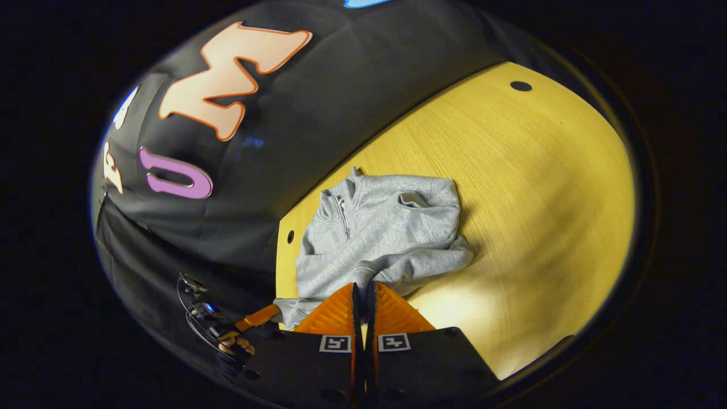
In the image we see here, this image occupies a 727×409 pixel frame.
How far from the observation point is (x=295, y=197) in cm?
57.5

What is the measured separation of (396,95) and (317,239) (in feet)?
1.47

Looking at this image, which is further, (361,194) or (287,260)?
(287,260)

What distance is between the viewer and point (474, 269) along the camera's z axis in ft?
0.68

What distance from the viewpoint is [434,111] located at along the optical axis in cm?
36.4

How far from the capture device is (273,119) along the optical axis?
1.051ft

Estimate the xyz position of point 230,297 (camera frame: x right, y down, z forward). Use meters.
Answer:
(-0.777, 0.587, 0.715)

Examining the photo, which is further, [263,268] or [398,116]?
[263,268]

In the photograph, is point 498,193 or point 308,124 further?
point 308,124

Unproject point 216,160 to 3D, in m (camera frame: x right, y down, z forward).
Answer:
(-0.401, -0.150, 0.357)

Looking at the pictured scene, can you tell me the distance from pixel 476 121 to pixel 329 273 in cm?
45.2

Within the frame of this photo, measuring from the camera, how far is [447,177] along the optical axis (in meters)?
0.29

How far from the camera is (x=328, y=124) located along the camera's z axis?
362 mm

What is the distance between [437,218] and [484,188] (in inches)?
4.00

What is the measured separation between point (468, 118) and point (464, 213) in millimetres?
235

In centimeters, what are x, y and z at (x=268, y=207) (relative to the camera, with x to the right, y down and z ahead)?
(-33.5, -0.7, 57.8)

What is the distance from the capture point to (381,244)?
28.8cm

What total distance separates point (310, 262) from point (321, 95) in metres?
0.44

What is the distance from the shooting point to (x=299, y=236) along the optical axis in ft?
1.88

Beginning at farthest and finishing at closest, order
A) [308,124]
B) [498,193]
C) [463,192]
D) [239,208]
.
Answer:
[239,208]
[308,124]
[463,192]
[498,193]

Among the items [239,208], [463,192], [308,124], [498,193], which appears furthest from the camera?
[239,208]

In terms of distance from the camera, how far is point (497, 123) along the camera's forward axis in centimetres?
23.8
